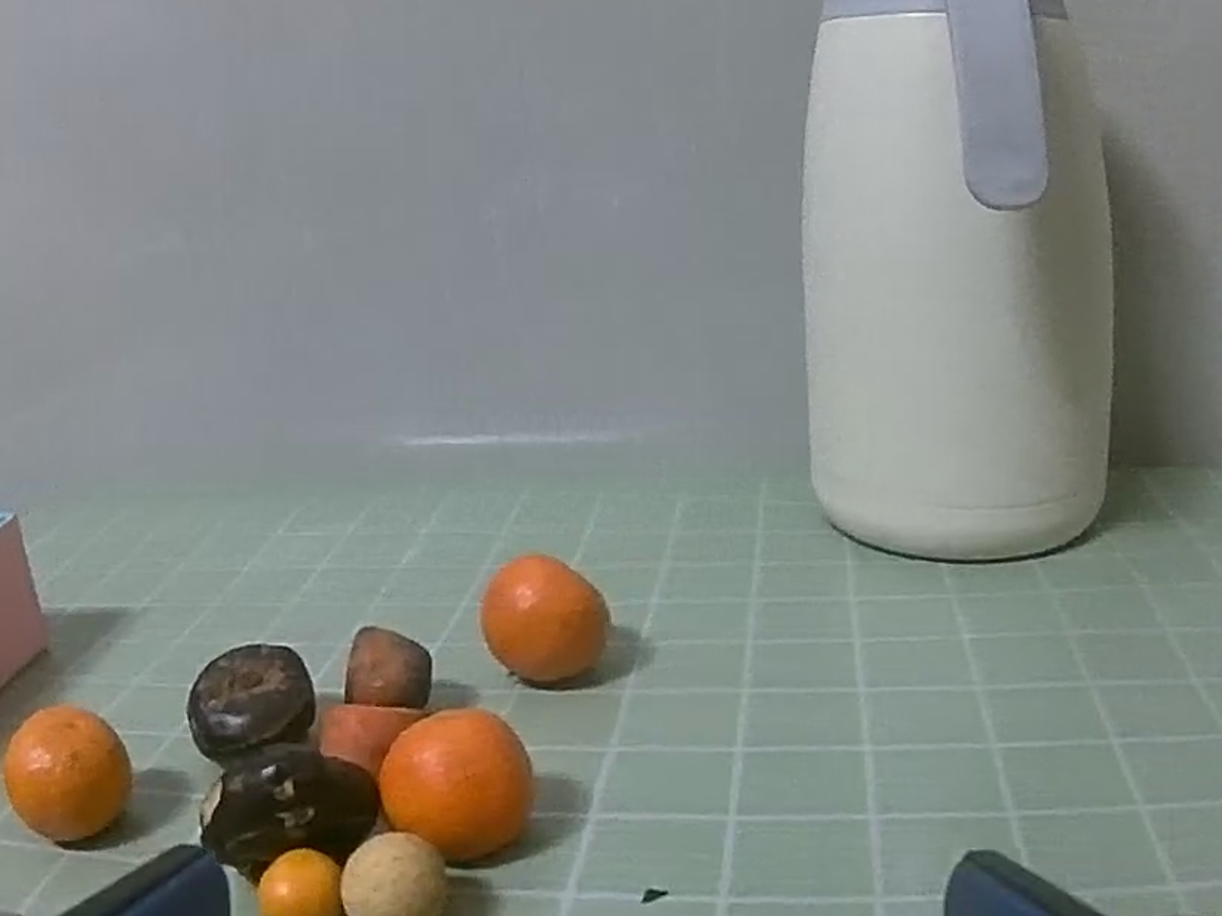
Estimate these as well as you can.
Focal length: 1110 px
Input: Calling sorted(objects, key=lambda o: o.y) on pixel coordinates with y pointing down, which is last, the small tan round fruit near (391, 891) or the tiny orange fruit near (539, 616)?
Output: The small tan round fruit.
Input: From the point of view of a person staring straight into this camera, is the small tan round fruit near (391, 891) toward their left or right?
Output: Right.
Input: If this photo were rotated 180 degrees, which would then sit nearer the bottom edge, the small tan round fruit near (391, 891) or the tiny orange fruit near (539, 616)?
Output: The tiny orange fruit.
